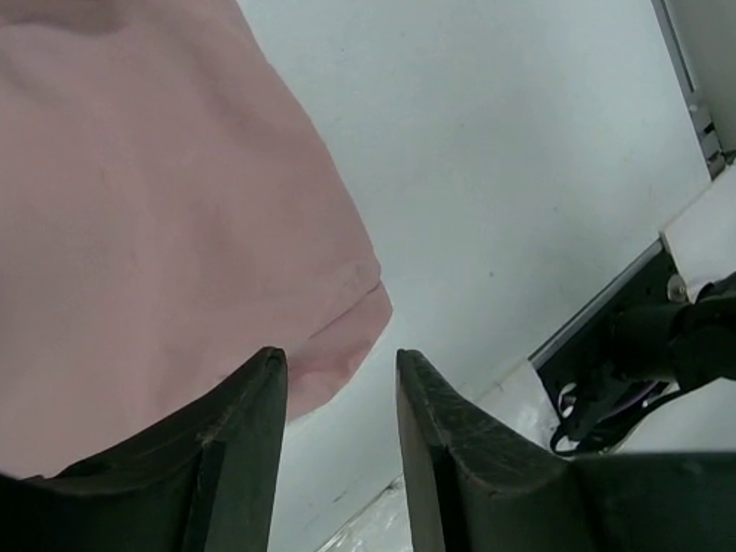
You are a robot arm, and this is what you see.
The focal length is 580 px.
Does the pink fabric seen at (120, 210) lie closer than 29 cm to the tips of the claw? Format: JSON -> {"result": true}
